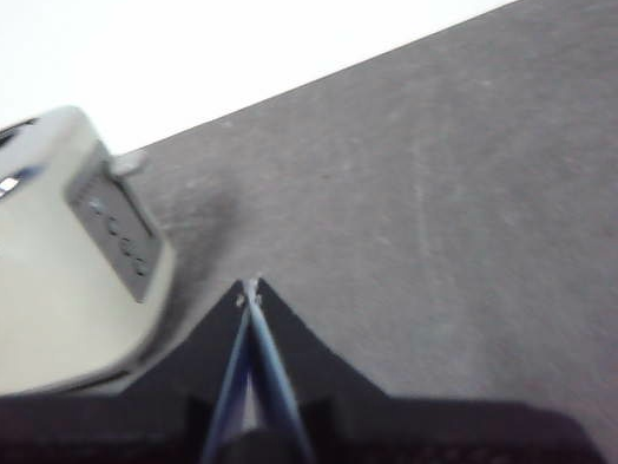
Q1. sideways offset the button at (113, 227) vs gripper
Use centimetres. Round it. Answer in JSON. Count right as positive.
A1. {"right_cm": -10}

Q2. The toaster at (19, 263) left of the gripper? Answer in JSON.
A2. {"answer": true}

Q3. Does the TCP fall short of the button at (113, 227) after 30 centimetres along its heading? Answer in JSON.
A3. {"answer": false}

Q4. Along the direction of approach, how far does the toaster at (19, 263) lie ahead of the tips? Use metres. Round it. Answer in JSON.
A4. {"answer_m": 0.20}

